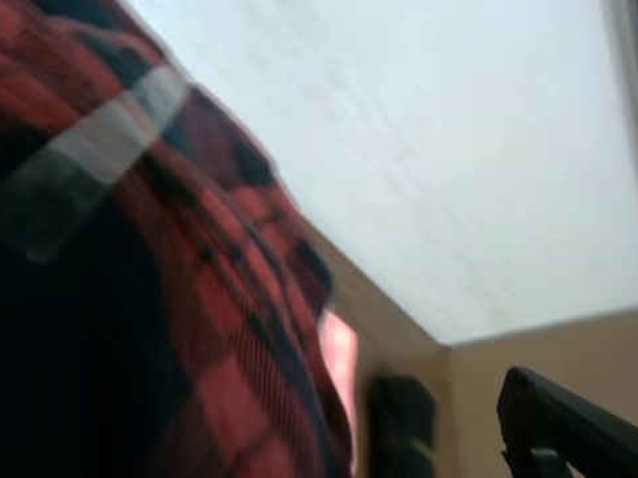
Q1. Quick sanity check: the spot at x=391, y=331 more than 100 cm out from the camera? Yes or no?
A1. No

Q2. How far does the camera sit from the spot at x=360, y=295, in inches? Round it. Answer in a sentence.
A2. Relative to the camera, the spot at x=360, y=295 sits at a depth of 25 in.

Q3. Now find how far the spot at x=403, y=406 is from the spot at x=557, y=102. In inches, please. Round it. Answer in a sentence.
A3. The direct distance between the spot at x=557, y=102 and the spot at x=403, y=406 works out to 14 in.

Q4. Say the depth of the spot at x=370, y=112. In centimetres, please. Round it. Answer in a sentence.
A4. The estimated depth of the spot at x=370, y=112 from the camera is 45 cm.

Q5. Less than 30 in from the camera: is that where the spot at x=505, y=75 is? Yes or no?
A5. Yes

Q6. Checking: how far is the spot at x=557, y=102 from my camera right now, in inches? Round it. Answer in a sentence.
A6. Relative to the camera, the spot at x=557, y=102 sits at a depth of 17 in.

